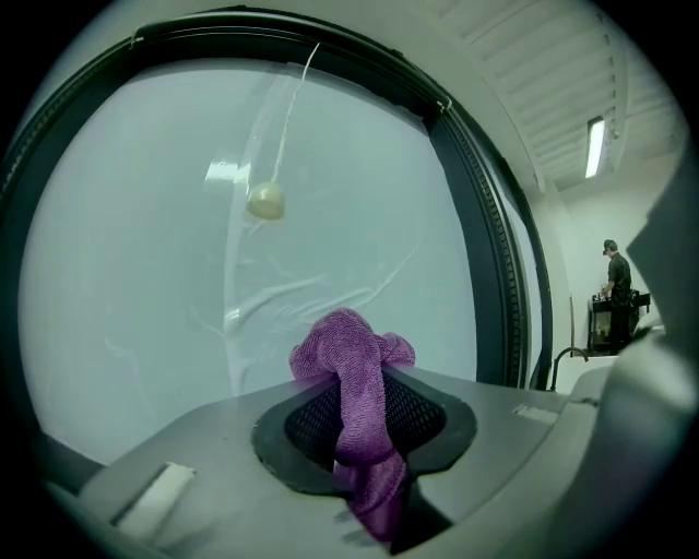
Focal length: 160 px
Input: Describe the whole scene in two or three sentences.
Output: A purple cloth hangs over a dark mesh-lined opening in a grey surface, in front of a big pale panel with a black frame and a cord with a whitish end piece hanging down. On the right, a person in dark clothes and a cap stands at a dark cart or bench. The room has white walls and a lit ceiling light.
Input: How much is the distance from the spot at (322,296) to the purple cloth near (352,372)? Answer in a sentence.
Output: The distance of the spot at (322,296) from the purple cloth near (352,372) is about 7.9 centimeters.
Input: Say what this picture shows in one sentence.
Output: A fisheye view of a purple cloth draped over a black mesh-lined opening in a grey surface, with a large dark-framed pale panel behind it.
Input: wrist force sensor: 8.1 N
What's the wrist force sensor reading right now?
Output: 8.1 N
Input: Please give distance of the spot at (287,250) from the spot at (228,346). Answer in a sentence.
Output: In the real scene, the spot at (287,250) and the spot at (228,346) are separated by 9.6 centimeters, point to point.
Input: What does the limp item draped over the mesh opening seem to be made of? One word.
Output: Fabric
